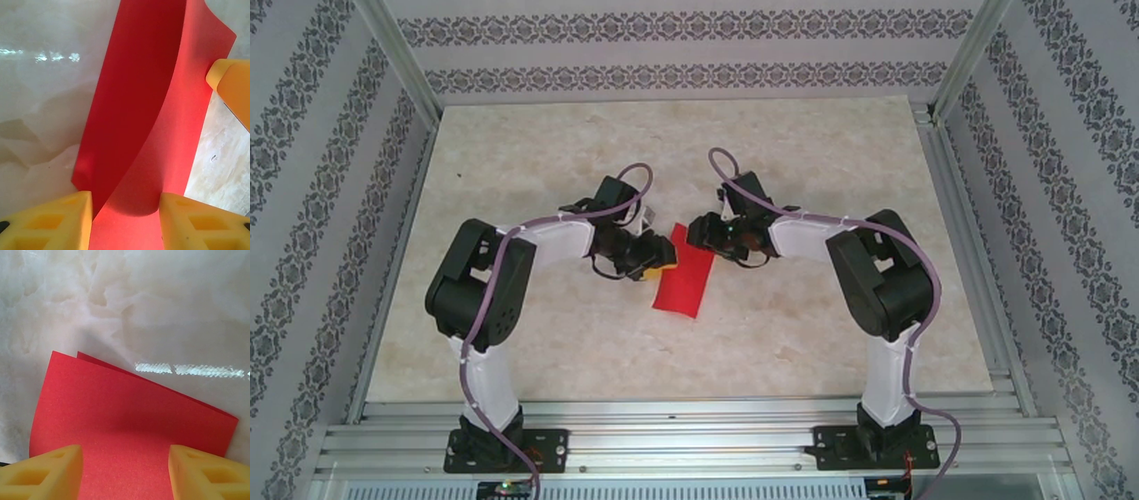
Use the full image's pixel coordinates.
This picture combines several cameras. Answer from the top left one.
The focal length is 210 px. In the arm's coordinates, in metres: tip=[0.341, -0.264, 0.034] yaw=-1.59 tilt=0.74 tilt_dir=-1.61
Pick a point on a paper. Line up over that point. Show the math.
Paper: at (138, 130)
Going straight down, the gripper lands at: (126, 201)
Offset right in the picture ≈ 0.010 m
Offset up in the picture ≈ 0.031 m
Picture right, in the arm's axes = (cos(yaw), sin(yaw)) = (cos(-1.59), sin(-1.59)) = (-0.019, -1.000)
Picture up, in the arm's axes = (-sin(yaw), cos(yaw)) = (1.000, -0.019)
Move = offset right * picture right + offset up * picture up = 0.010 * (-0.019, -1.000) + 0.031 * (1.000, -0.019) = (0.031, -0.011) m
New position = tip + move = (0.341, -0.264) + (0.031, -0.011) = (0.372, -0.275) m
Length of the move = sqrt(0.031^2 + (-0.011)^2) = 0.033 m
Lined up already (within 0.02 m)? 0.033 >= 0.02, so no
